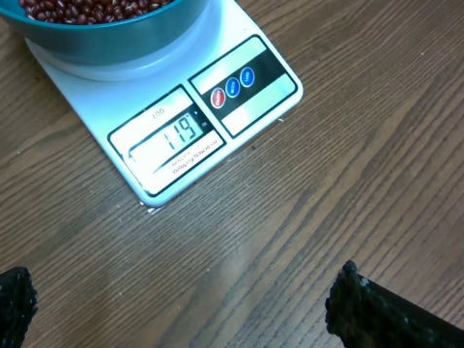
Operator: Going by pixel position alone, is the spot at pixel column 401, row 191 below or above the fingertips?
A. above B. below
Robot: A
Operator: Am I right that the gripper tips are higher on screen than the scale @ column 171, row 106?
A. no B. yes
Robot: A
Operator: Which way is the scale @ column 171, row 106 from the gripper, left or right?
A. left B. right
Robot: A
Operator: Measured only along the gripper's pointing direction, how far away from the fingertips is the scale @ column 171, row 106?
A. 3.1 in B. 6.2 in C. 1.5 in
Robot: B
